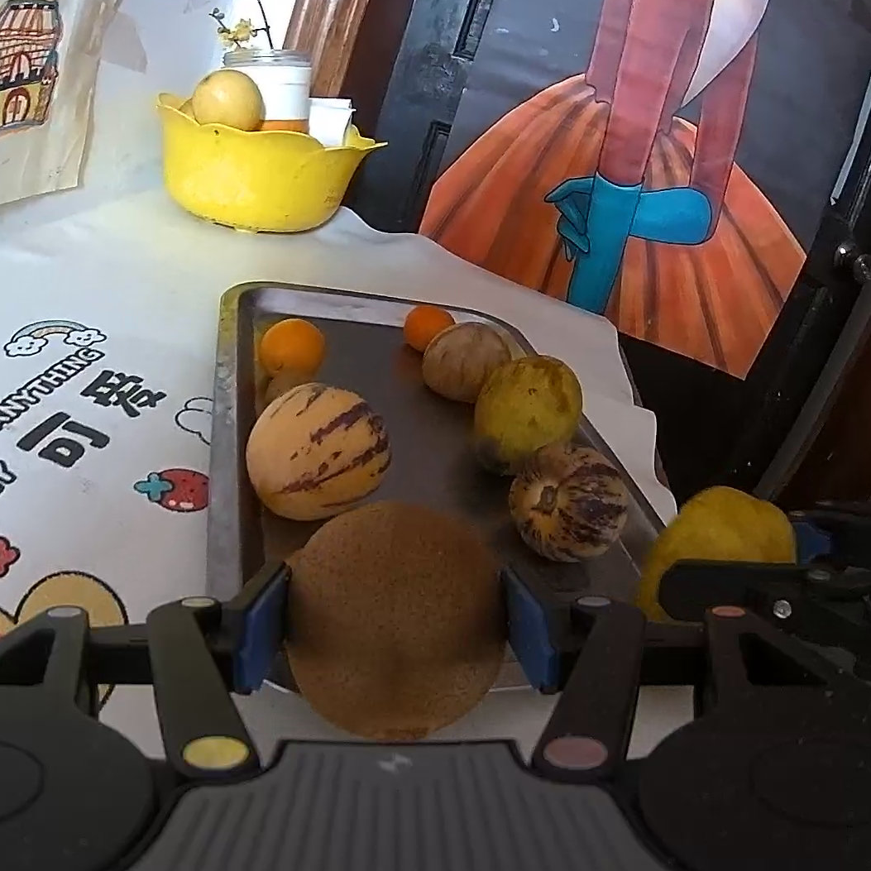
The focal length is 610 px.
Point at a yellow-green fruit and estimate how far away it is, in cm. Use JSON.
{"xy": [529, 403], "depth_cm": 28.1}
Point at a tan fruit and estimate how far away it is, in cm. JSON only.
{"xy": [461, 358], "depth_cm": 33.6}
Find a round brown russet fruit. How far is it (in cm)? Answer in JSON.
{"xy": [396, 612], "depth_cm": 12.0}
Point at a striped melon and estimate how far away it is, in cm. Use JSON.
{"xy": [318, 447], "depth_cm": 20.9}
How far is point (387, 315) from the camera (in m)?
0.416
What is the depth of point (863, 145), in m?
0.694
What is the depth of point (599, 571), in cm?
25.3
